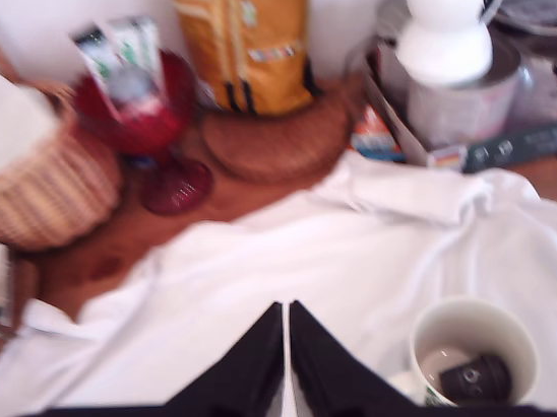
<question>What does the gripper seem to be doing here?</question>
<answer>Possibly handling a small black object and a mug</answer>
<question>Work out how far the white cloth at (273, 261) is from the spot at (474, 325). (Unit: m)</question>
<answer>0.206 m</answer>
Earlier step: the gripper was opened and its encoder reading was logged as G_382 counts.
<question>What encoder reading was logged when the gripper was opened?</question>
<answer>The logged encoder reading was G_382 counts.</answer>
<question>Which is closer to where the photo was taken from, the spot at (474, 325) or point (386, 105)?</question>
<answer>The spot at (474, 325)</answer>
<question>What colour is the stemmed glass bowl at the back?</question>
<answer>Dark red</answer>
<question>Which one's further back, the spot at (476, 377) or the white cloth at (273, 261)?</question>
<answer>The white cloth</answer>
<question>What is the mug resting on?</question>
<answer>A white cloth</answer>
